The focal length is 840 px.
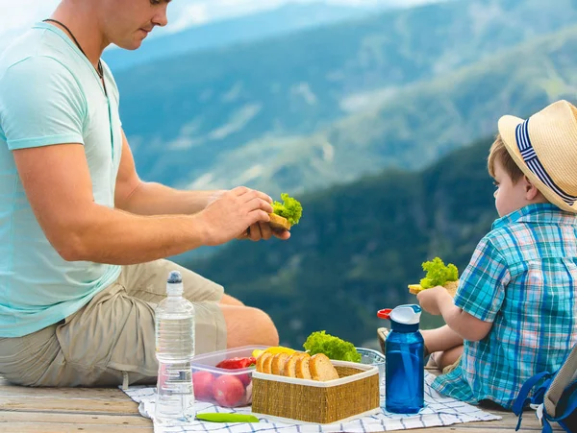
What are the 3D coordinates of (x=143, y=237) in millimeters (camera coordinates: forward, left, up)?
(3041, 526, -77)

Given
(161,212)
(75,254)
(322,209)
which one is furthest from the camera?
(322,209)

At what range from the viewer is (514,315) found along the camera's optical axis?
3.06m

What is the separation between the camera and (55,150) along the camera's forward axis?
2910 mm

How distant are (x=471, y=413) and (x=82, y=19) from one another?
2.14m

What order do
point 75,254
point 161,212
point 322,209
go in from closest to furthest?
point 75,254 < point 161,212 < point 322,209

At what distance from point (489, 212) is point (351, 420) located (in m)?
22.3

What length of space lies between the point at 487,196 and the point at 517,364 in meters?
21.5

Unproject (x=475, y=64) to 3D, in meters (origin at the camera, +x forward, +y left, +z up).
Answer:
(27.78, -6.21, 5.05)

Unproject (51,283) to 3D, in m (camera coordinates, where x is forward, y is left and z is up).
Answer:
(3.27, 0.93, -0.26)

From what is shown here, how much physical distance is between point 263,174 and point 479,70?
7.88 meters

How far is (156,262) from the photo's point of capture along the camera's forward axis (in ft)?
13.1

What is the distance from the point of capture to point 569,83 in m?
25.7

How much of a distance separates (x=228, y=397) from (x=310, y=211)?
2187 centimetres

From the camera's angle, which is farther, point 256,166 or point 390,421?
point 256,166

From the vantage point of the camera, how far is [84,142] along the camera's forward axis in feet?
10.5

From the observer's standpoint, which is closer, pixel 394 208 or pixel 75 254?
pixel 75 254

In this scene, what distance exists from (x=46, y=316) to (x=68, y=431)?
601 mm

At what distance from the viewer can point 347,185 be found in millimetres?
25469

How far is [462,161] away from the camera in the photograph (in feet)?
81.6

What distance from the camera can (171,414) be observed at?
301 cm

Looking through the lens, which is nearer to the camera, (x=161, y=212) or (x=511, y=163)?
(x=511, y=163)

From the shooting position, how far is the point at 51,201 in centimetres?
288
